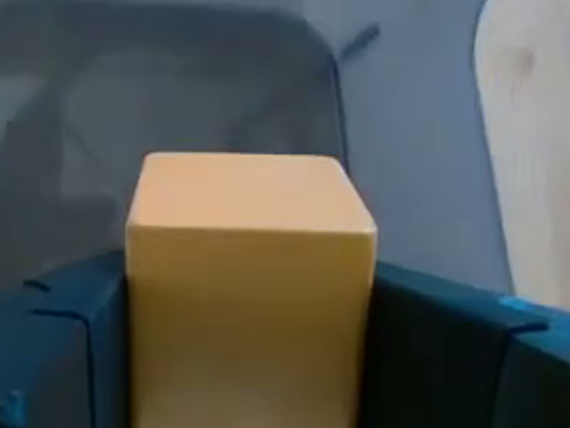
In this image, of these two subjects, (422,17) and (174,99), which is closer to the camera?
(174,99)

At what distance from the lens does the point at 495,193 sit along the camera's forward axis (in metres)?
0.257

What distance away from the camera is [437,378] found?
0.253 ft

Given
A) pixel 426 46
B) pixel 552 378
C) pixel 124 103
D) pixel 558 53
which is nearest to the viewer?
pixel 552 378

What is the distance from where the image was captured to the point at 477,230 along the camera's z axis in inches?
9.83

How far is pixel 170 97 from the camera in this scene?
0.212 m

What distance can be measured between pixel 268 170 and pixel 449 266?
0.151 metres

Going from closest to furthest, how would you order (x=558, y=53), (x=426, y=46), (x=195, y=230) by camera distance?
(x=195, y=230), (x=426, y=46), (x=558, y=53)

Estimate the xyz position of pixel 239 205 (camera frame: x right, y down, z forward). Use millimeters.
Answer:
(-6, -1, 89)

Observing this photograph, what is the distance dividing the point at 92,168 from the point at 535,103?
17.3 centimetres

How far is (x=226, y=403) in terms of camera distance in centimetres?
9.2

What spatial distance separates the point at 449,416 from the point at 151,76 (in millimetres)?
162

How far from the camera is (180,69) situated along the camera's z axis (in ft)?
0.707

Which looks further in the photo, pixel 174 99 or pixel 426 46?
pixel 426 46

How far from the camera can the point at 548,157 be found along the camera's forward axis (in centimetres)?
27.0

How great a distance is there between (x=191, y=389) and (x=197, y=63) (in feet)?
0.485

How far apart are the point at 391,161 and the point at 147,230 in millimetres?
164

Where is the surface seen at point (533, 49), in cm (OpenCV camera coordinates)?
(9.6, -6.6, 28.0)

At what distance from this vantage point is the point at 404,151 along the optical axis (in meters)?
0.242

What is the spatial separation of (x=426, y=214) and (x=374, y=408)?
156 millimetres

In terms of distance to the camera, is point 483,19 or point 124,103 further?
point 483,19

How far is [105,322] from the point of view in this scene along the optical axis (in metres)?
0.070

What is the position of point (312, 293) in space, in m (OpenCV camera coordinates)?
(0.003, 0.010, 0.088)
